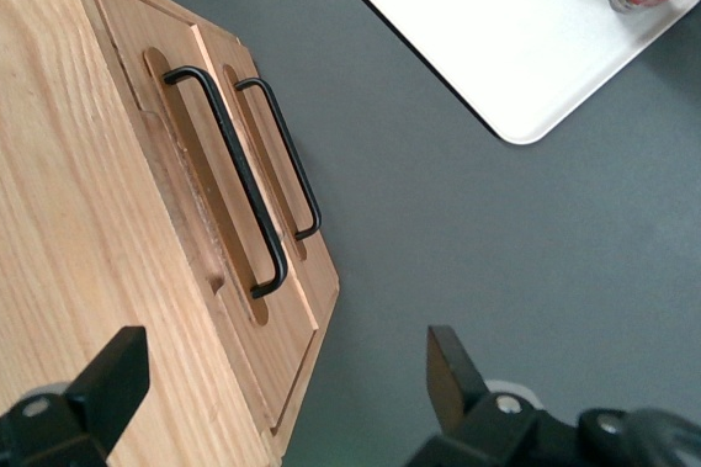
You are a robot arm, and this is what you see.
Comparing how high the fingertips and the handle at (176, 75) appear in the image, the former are lower.
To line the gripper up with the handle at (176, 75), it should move 0.083 m left and 0.096 m up.
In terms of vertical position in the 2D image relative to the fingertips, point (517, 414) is further down.
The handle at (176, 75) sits 0.321 m from the camera.
